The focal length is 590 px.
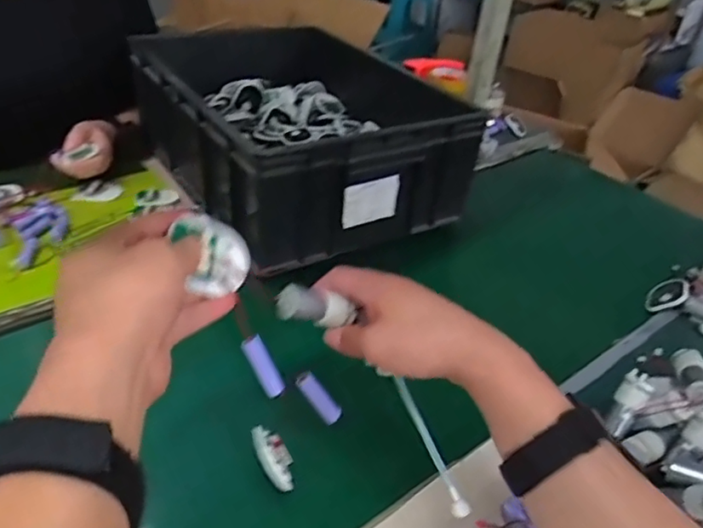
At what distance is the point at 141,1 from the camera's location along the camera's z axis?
1021 mm

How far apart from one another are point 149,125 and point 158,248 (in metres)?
0.75

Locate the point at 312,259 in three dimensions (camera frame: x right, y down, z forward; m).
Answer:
(-0.050, -0.006, 0.763)

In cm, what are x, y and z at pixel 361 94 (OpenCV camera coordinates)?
(1.7, -30.0, 104.2)

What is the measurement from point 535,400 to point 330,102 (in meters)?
0.82

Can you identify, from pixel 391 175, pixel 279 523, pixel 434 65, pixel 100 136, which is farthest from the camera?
pixel 434 65

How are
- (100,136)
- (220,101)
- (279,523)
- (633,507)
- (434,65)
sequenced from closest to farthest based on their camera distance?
(633,507), (279,523), (100,136), (220,101), (434,65)

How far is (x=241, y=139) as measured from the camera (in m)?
0.65

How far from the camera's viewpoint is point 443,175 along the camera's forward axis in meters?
0.84

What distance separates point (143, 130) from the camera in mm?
984

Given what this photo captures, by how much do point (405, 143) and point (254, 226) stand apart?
0.728ft

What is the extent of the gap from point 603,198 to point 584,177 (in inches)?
1.98

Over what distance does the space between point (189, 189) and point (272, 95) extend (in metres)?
0.28

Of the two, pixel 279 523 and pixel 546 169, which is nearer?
pixel 279 523

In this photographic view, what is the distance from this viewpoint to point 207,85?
105.1 centimetres

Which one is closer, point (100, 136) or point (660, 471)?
point (660, 471)

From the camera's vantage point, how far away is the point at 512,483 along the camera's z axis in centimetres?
36.6

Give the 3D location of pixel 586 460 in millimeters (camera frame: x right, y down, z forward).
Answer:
(136, 113, 340)

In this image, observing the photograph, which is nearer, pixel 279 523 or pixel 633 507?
pixel 633 507

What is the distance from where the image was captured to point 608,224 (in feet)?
3.38

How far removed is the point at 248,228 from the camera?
711 mm

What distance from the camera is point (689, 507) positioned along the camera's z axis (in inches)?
18.78

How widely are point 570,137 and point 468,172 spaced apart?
120.8 cm
